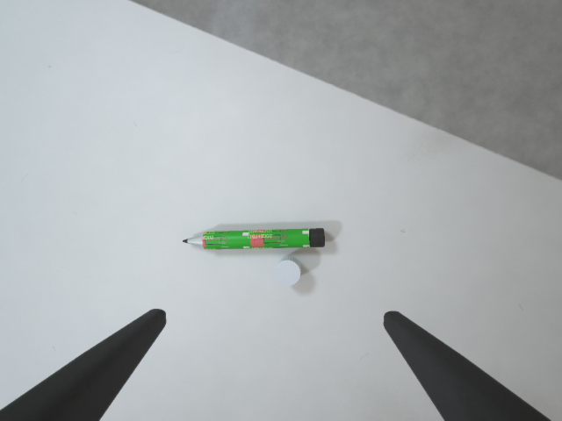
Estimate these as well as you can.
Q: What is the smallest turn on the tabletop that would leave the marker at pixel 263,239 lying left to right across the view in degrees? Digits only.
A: 2
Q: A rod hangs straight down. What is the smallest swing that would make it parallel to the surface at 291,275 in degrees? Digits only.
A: 90
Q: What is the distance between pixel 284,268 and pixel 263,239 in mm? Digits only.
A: 30
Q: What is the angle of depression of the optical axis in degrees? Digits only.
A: 83
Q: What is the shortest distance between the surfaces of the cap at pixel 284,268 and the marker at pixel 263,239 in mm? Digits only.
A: 9
